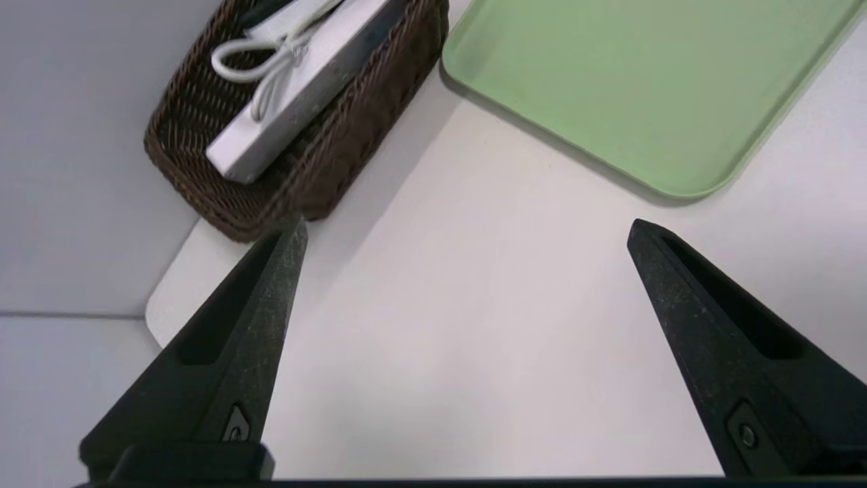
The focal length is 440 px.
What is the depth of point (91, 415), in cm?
37.9
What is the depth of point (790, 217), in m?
0.285
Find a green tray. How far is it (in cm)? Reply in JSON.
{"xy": [660, 80], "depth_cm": 33.2}
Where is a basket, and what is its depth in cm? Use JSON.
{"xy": [302, 185], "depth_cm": 33.4}
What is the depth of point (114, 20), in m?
0.355
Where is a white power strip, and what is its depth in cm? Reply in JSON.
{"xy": [251, 141], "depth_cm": 39.2}
